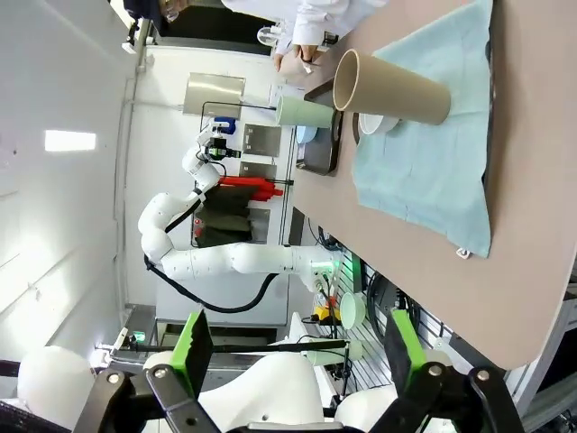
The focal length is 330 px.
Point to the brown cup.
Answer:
(392, 87)

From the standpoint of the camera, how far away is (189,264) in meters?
1.09

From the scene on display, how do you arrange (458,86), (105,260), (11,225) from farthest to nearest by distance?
(105,260)
(11,225)
(458,86)

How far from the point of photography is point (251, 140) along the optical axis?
170.89 inches

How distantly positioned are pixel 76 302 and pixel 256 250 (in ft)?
8.91

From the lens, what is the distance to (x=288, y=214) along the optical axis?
469.9 cm

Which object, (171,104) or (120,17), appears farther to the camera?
(171,104)

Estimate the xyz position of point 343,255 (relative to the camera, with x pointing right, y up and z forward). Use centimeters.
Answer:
(18.2, -11.3, 115.3)

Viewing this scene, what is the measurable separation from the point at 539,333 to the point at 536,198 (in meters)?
0.14

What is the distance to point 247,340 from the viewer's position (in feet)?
17.52

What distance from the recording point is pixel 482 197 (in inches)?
13.31

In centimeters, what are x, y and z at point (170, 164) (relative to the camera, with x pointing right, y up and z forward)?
(-160.7, 78.3, 406.9)

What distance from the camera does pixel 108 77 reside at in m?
2.81

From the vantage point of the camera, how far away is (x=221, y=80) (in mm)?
3957

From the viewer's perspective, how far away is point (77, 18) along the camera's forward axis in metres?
1.81

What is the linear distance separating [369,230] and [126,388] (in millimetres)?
636

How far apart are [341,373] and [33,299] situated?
2330 millimetres

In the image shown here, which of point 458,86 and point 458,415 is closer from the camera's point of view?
point 458,415
